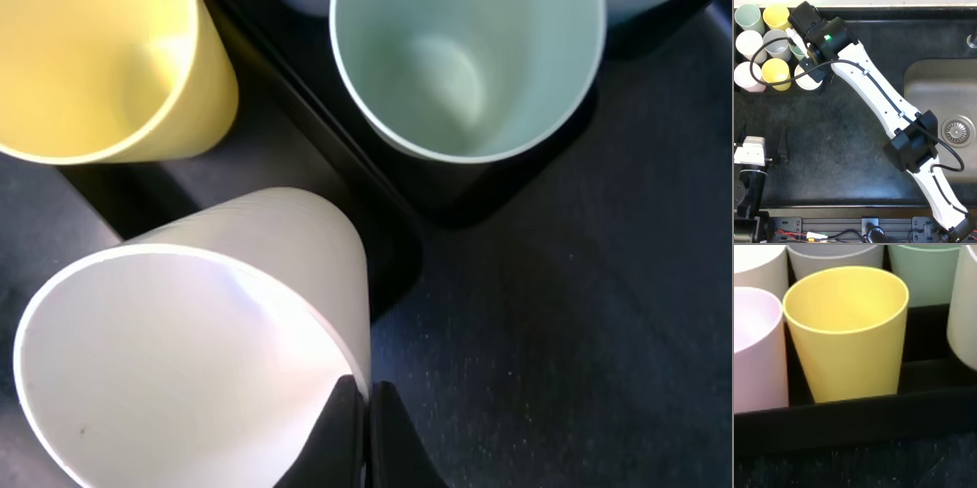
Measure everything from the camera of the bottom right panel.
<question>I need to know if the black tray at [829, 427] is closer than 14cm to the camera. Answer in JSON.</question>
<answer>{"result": false}</answer>
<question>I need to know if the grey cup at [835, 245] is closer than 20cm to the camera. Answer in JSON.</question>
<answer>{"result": false}</answer>
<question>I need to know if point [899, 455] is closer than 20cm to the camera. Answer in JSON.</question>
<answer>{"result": false}</answer>
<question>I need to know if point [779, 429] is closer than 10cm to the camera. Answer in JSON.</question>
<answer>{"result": false}</answer>
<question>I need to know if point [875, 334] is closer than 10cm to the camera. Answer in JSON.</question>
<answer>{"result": false}</answer>
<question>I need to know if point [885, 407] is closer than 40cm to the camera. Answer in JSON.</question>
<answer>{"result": true}</answer>
